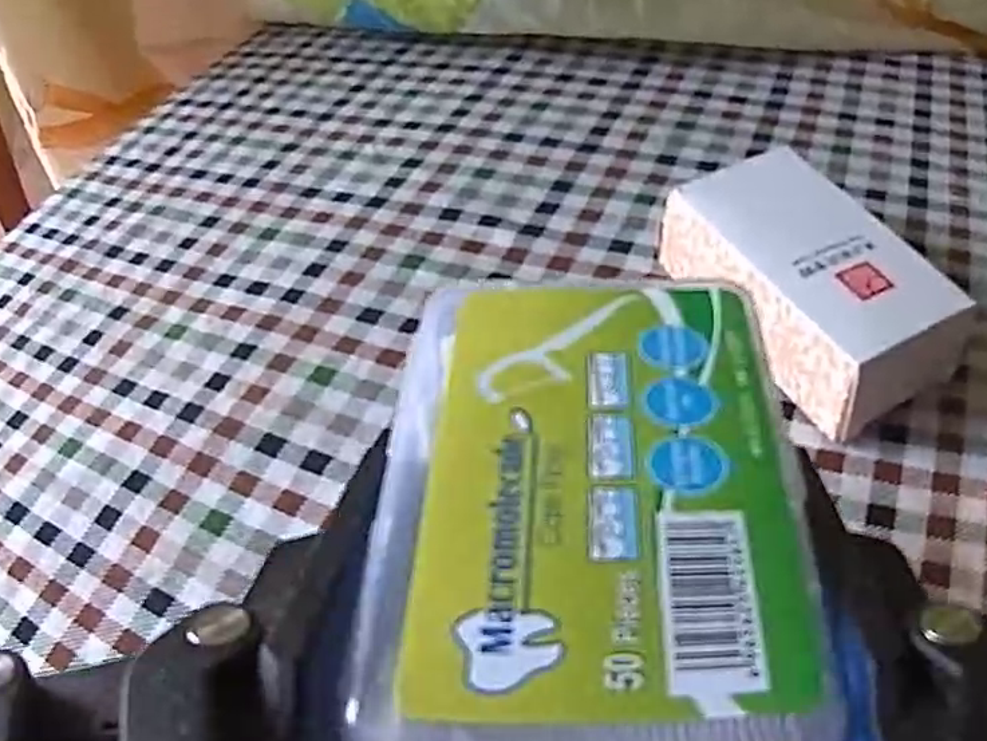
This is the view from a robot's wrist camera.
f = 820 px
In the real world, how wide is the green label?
0.043m.
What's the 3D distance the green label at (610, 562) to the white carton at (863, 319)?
0.110m.
